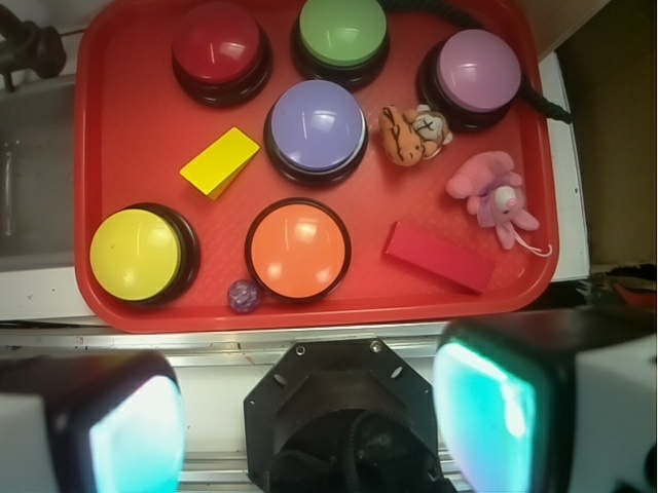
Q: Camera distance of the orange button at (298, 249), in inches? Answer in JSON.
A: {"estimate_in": 10.1}
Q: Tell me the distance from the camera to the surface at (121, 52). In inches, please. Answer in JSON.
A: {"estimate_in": 11.5}
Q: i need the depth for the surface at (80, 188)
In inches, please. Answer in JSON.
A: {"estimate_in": 10.8}
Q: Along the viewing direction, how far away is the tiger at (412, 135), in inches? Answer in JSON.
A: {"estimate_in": 10.5}
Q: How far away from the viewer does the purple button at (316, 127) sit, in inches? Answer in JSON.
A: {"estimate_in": 10.2}
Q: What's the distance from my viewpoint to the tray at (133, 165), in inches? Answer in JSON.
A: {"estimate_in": 11.4}
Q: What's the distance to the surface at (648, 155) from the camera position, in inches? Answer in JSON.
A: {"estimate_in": 10.0}
